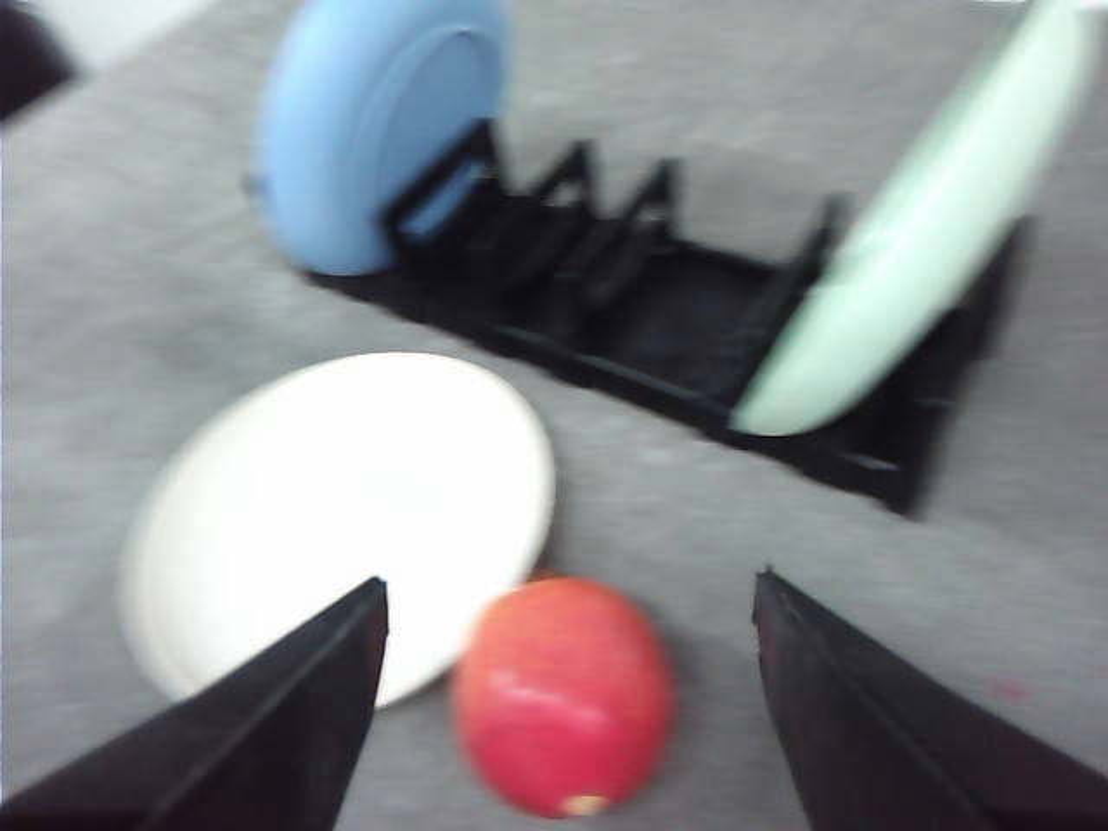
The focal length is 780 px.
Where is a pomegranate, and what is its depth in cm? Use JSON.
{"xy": [565, 693], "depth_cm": 25.2}
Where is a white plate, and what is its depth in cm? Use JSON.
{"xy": [328, 521], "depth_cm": 39.9}
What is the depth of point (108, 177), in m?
0.666
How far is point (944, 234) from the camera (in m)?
0.228
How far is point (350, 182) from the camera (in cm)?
38.4
